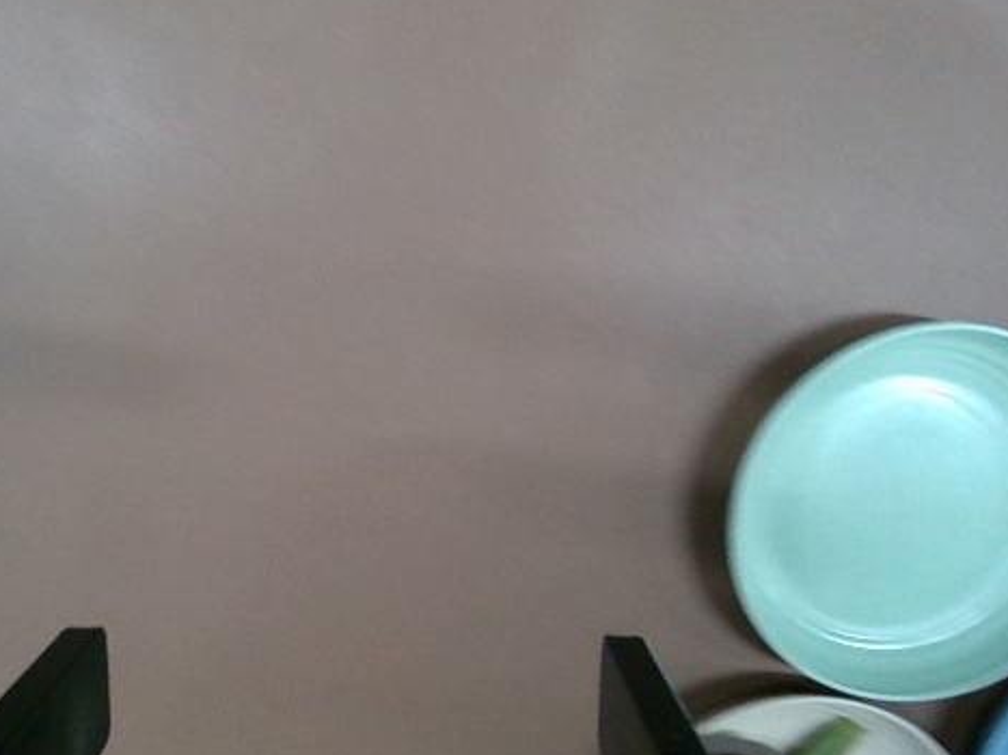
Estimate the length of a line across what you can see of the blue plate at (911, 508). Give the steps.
True span ~ 19.2 cm
Opposite edges: (909, 326), (909, 697)
Span in the image = 697 - 326 = 371 px
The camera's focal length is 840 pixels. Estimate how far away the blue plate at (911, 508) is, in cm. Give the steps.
Distance = focal length * true span / span in the image = 840 * 19.2 / 371 = 43.5 cm
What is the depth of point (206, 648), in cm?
43.9
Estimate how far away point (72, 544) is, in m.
0.427
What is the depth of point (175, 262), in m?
0.402
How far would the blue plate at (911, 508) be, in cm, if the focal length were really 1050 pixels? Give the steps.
Distance = focal length * true span / span in the image = 1050 * 19.2 / 371 = 54.3 cm
